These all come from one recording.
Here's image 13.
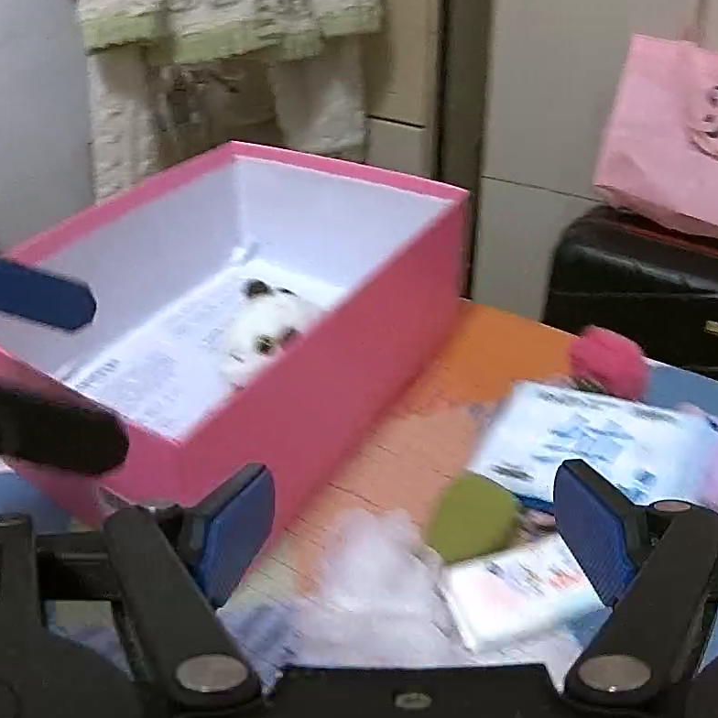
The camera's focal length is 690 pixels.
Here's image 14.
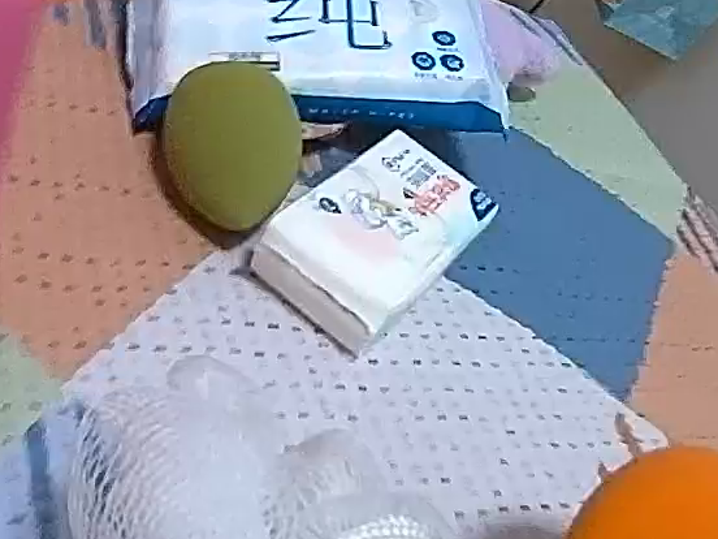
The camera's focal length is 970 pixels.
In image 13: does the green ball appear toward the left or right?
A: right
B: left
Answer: A
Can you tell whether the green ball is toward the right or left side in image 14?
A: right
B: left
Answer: B
